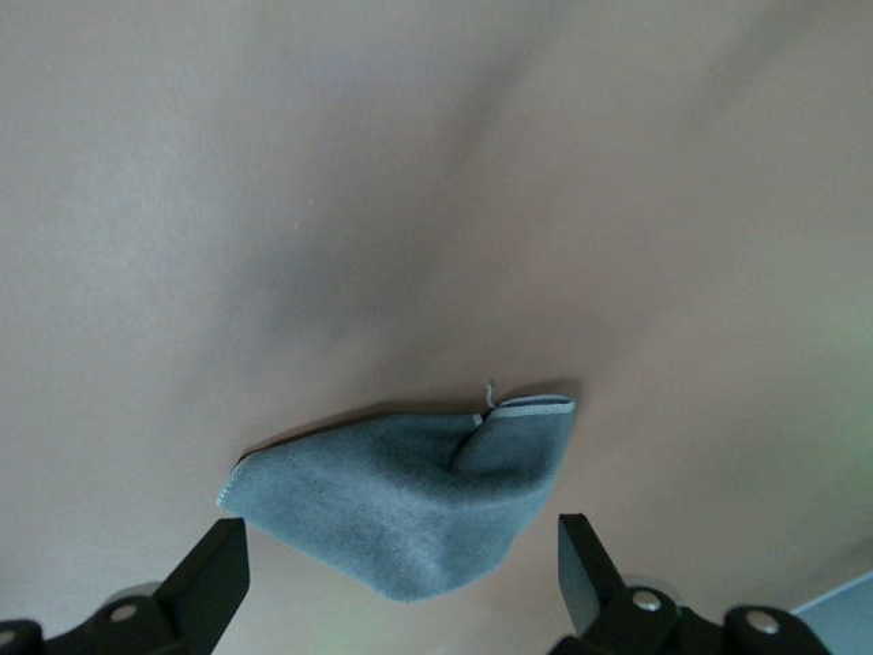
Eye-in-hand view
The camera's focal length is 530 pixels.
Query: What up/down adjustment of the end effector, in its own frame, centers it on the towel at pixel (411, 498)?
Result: 5.5 centimeters down
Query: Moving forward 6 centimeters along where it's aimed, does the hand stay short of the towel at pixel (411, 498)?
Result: Yes
